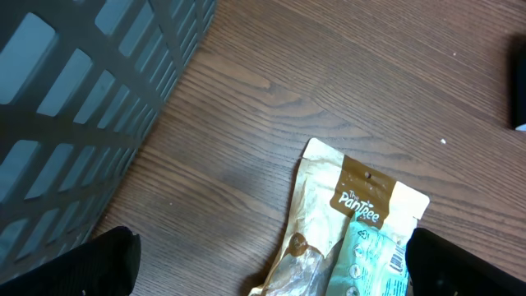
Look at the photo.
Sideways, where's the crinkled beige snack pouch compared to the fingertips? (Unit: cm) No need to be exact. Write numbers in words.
eight centimetres right
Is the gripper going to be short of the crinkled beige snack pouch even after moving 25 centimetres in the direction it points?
no
